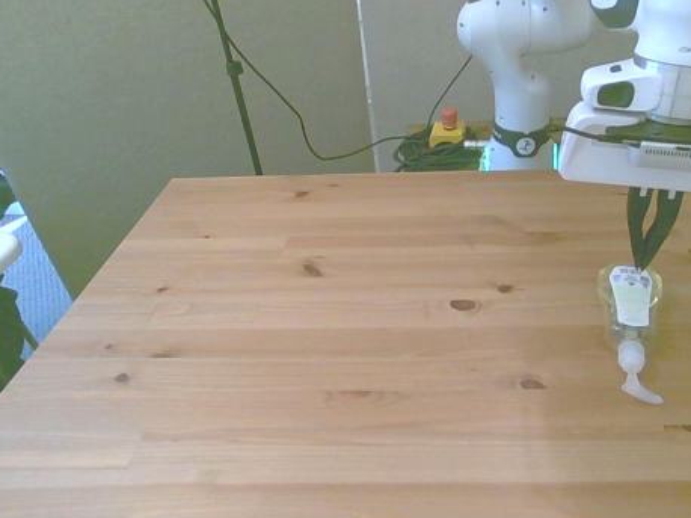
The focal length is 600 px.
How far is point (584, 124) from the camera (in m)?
0.556
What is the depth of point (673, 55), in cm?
50.1
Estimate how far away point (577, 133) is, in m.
0.562
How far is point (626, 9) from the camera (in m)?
0.538
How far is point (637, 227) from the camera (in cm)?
60.6
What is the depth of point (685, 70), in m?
0.501
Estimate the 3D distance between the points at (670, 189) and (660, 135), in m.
0.059
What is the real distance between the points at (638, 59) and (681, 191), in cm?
13.8
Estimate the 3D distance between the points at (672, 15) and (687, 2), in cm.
1.6
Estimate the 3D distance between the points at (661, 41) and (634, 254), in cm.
22.0
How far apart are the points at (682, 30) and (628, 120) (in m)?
0.087
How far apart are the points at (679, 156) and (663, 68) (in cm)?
9.3
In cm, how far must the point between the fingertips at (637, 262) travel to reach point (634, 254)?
1.9
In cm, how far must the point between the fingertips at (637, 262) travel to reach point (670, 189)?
9.2
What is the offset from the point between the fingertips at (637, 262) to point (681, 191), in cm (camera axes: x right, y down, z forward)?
2.4, -7.3, -5.4
